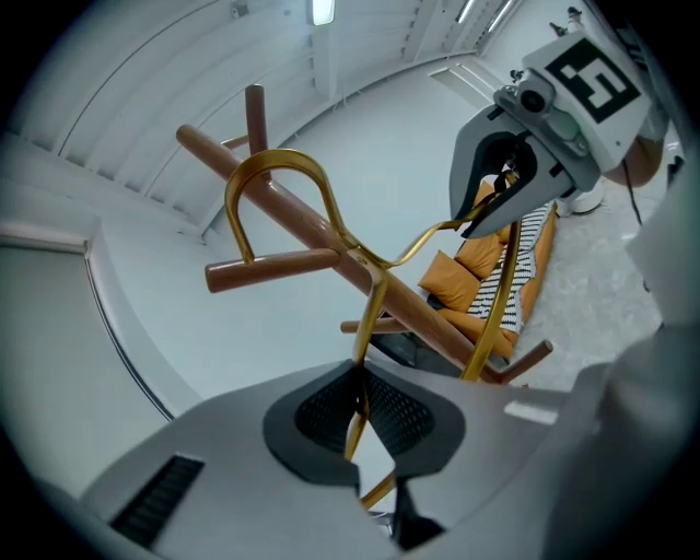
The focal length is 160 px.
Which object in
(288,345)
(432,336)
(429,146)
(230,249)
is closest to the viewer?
(432,336)

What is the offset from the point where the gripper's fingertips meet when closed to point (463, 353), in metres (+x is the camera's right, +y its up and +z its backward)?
(0.114, -0.029, -0.043)

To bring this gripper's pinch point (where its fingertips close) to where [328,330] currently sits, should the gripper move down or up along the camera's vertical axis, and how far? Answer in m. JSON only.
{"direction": "down", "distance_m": 0.398}

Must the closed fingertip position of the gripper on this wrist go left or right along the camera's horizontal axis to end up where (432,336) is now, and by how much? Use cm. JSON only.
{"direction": "right", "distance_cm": 7.3}

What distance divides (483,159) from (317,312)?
139.6 cm

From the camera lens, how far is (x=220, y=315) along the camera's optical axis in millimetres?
713

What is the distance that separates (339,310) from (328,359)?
413 mm

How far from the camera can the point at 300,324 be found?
4.465 feet

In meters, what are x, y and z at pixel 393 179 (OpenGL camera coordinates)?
(0.393, 0.953, -1.430)

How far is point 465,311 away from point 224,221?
2.354m

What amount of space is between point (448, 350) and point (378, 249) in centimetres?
130.6

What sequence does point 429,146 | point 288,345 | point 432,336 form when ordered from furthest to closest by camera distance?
point 429,146
point 288,345
point 432,336

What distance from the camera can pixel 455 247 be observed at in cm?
147.3

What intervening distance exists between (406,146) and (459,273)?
143.4 centimetres

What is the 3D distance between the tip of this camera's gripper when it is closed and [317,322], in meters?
1.339

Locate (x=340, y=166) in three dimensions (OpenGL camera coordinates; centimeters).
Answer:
(-11.0, 106.3, -139.2)

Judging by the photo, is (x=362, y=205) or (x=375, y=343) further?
(x=362, y=205)

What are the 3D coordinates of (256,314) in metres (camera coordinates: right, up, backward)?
(-0.644, -0.241, -1.009)

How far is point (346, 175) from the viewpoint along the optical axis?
1.395 meters

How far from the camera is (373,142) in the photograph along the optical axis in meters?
1.416

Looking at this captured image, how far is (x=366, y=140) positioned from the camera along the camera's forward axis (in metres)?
1.411

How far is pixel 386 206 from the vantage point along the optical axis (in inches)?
55.97

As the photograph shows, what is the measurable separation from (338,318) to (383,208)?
1.063m

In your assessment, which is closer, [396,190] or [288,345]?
[288,345]

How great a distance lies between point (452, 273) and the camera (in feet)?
4.327

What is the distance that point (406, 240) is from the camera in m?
1.435
